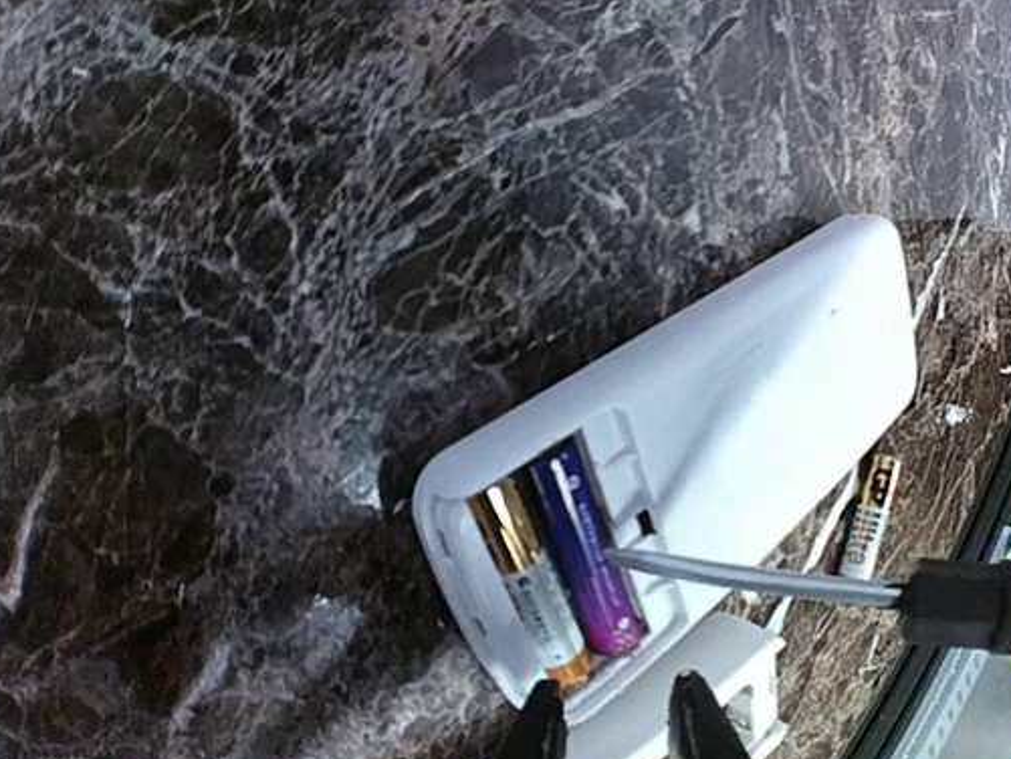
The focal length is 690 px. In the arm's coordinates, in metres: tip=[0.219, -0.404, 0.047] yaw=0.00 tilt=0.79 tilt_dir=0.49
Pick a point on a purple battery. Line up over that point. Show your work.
Purple battery: pixel (578, 535)
Where the gripper would land: (546, 658)
Error right in the image: about 0.005 m
Error up in the image: about 0.022 m
Image right, in the arm's axes = (cos(yaw), sin(yaw)) = (cos(0.00), sin(0.00)) = (1.000, 0.000)
Image up, in the arm's axes = (-sin(yaw), cos(yaw)) = (0.000, 1.000)
Move = error right * image right + error up * image up = 0.005 * (1.000, 0.000) + 0.022 * (0.000, 1.000) = (0.005, 0.022) m
Target = tip + move = (0.219, -0.404) + (0.005, 0.022) = (0.224, -0.382) m
Length of the move = sqrt(0.005^2 + 0.022^2) = 0.023 m
Lined up before moving (within 0.02 m)? 0.023 >= 0.02, so no
